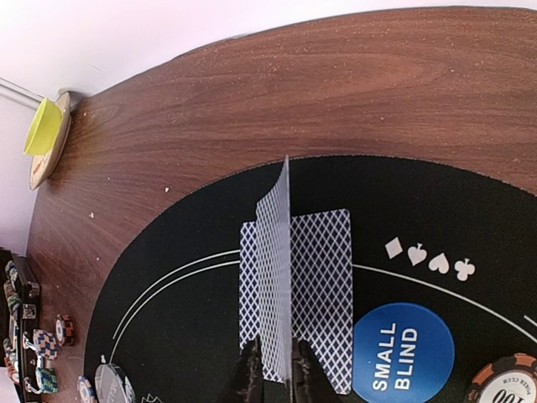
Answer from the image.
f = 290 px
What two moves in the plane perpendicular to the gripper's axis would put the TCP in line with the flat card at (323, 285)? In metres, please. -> 0.021 meters to the right / 0.001 meters up
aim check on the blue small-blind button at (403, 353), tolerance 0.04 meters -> no
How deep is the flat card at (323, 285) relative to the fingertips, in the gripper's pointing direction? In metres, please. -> 0.036 meters
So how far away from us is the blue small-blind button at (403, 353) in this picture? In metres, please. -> 0.098 meters
